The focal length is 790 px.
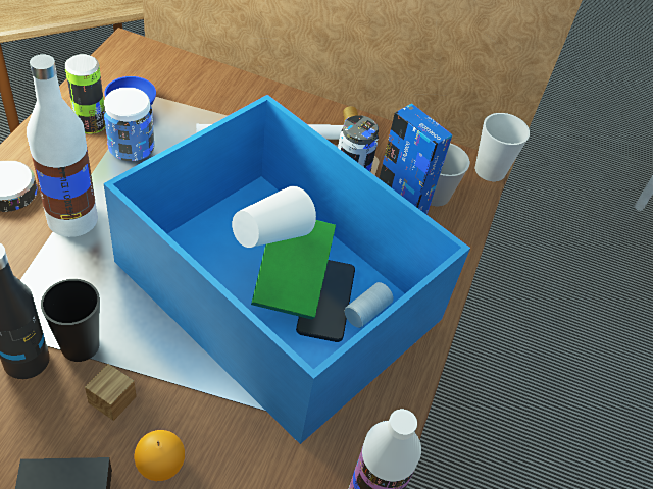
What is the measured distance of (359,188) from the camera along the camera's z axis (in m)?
1.16

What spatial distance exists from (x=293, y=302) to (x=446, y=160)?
1.332 ft

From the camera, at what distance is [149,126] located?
1.29 meters

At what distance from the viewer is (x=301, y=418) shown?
988 millimetres

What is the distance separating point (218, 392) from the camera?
3.506 ft

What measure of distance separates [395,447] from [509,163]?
66.4cm

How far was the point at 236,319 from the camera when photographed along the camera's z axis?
975 millimetres

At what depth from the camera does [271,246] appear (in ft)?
3.70

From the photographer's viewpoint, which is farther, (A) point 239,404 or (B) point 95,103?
(B) point 95,103

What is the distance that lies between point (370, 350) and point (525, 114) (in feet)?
2.28

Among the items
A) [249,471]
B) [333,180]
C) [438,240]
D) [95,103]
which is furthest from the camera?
[95,103]

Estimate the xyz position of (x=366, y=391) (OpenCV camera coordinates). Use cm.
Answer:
(5.6, 20.5, 109.9)

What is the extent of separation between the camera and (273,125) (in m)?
1.23

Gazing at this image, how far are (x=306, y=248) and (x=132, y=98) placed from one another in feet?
1.30

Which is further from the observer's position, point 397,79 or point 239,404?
point 397,79

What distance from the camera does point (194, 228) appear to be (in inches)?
48.98

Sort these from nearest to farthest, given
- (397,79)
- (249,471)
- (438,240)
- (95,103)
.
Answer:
(249,471)
(438,240)
(95,103)
(397,79)

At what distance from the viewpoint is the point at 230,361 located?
3.480 feet

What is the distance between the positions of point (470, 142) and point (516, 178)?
86.2cm

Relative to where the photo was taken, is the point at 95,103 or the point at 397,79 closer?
the point at 95,103

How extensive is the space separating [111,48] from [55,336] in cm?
69.7

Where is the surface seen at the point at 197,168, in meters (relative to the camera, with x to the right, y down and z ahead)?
(-0.193, -0.114, 1.183)

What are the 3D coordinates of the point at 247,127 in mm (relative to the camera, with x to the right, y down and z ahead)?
(-122, -180, 1214)
